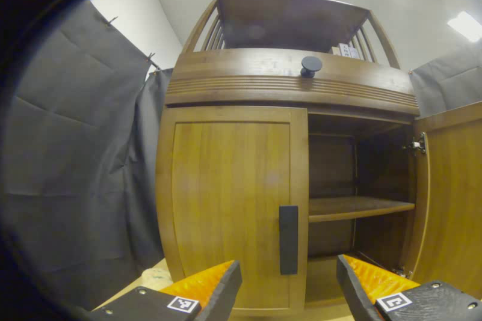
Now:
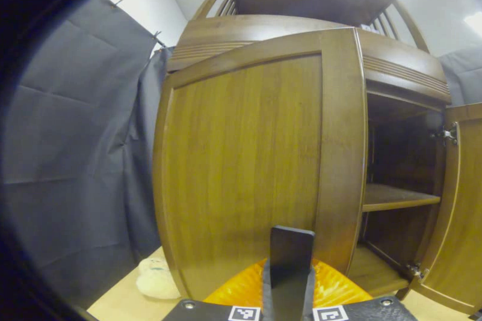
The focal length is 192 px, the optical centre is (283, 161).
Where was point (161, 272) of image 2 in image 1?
[162, 280]
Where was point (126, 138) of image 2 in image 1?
[126, 159]
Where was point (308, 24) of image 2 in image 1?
[283, 55]
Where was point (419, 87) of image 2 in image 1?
[385, 104]
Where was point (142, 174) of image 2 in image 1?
[143, 193]
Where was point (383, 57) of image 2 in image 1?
[351, 80]
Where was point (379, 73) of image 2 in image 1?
[347, 96]
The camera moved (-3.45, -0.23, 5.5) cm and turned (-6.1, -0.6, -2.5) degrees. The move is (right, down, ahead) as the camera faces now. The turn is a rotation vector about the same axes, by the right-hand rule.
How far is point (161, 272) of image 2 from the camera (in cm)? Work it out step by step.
In image 1: (162, 280)
Lens distortion: too large to triangulate
Depth ~ 38.8 cm
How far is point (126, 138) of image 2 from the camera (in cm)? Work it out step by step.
In image 1: (126, 159)
Lens distortion: too large to triangulate
Depth ~ 82.1 cm
